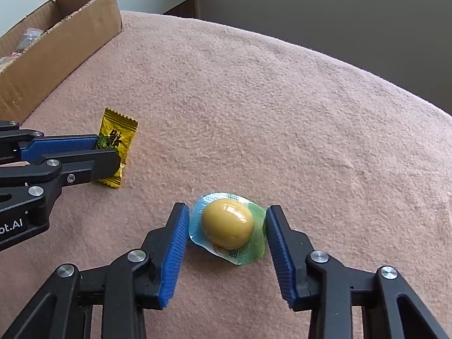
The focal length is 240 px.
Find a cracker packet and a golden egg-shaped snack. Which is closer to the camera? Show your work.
Cracker packet: pixel (117, 130), depth ~ 14.4 cm
Golden egg-shaped snack: pixel (226, 219), depth ~ 11.0 cm
Depths: 11.0 < 14.4
Closer: golden egg-shaped snack
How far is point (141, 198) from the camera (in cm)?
14.0
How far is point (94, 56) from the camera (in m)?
0.239
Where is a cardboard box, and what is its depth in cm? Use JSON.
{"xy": [78, 22], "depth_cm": 19.6}
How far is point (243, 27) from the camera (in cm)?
69.7
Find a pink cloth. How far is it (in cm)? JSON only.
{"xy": [365, 167], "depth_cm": 14.4}
